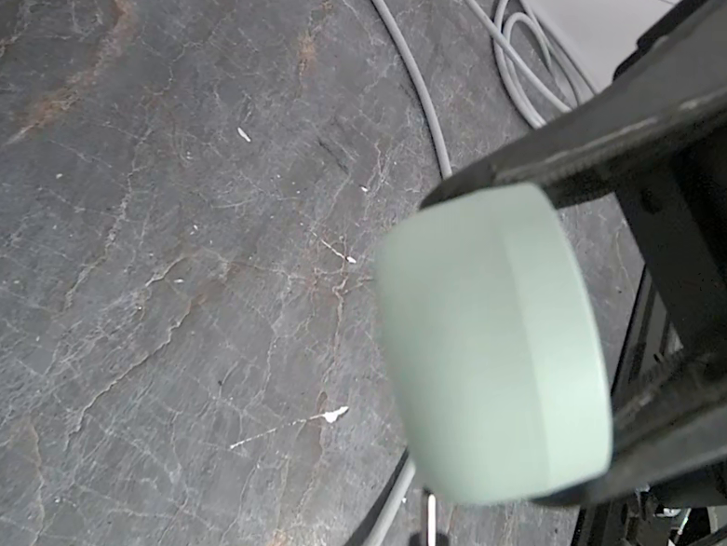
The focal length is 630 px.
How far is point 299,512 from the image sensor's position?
0.31 meters

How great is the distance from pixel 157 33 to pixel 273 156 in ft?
0.28

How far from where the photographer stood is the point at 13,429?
9.95 inches

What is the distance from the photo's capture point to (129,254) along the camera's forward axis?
29.6 centimetres

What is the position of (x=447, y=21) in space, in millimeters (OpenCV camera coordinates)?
(72, -196, 504)

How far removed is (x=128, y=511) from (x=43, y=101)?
171mm

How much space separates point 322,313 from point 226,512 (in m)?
0.10

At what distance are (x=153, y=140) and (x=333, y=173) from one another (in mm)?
107

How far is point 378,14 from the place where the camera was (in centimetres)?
45.2

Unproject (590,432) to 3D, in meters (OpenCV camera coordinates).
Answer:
(0.029, 0.019, 0.077)

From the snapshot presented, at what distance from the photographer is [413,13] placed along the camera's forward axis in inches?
18.84

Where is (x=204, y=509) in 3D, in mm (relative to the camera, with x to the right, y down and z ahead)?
(-66, 93, 283)

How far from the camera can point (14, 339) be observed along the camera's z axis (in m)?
0.26

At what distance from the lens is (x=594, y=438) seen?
78 mm

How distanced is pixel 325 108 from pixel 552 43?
325 millimetres

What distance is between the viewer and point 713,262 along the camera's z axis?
13.7cm

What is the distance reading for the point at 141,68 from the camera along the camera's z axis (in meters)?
0.33
